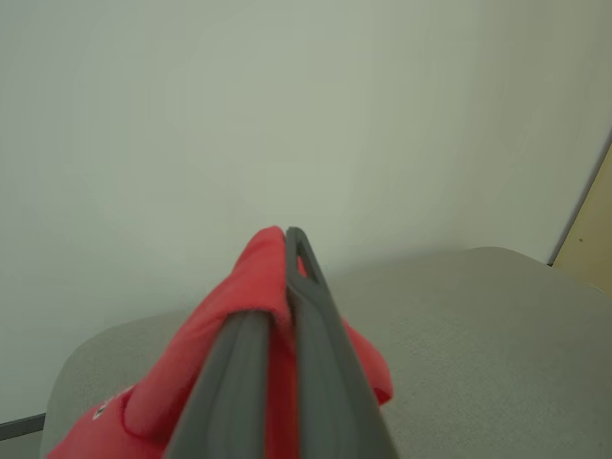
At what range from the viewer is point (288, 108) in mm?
498

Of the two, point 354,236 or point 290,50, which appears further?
point 354,236

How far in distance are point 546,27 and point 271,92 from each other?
0.532m

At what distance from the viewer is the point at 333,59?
1.601ft

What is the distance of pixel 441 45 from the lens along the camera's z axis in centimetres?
54.9

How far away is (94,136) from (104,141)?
15 millimetres

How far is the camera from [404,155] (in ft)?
2.069

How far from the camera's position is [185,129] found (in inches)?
17.64

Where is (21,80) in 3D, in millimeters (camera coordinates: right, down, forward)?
(-342, -181, 335)

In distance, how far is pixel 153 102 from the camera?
16.21 inches

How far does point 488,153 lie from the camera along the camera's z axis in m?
0.716

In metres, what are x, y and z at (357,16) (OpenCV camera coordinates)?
(0.075, -0.312, 0.470)

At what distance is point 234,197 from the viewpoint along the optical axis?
21.18 inches

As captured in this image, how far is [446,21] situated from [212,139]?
1.387 ft

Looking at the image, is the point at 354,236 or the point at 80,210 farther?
the point at 354,236

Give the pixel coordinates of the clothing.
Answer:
(241,300)

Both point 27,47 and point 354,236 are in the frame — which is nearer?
point 27,47

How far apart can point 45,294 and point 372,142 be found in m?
0.609
